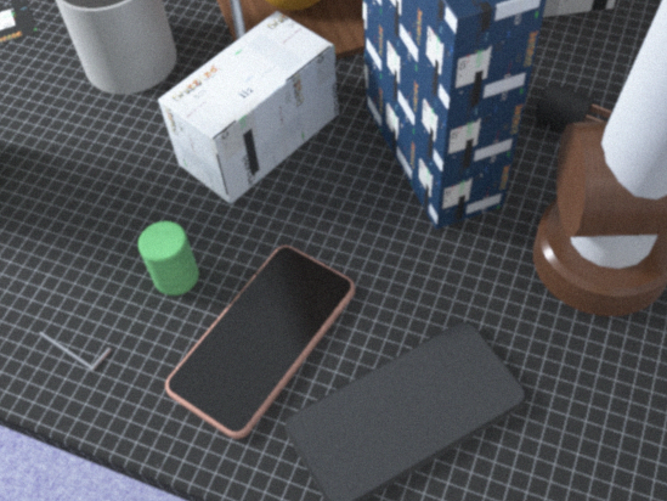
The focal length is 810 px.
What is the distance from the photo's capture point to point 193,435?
0.544m

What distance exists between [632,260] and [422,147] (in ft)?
0.539

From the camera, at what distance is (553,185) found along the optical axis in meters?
0.647

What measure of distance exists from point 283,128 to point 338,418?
24.0 cm

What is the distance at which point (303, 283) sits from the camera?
59.8 centimetres

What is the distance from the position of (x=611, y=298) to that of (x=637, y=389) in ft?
0.206

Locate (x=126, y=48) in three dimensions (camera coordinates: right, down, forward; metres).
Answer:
(-0.174, -0.170, 0.688)

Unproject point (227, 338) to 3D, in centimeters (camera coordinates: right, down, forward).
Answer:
(-7.5, 6.3, 57.5)

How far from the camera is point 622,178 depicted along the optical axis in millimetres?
486

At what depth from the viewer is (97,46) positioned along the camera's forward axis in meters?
0.684

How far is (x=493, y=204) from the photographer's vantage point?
2.069 feet

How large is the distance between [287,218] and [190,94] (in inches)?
4.72

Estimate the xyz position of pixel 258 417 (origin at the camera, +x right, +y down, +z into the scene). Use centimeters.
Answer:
(-5.1, 11.2, 54.4)

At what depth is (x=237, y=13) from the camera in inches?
25.87

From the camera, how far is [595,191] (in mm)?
492

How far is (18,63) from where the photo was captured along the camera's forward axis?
2.487ft
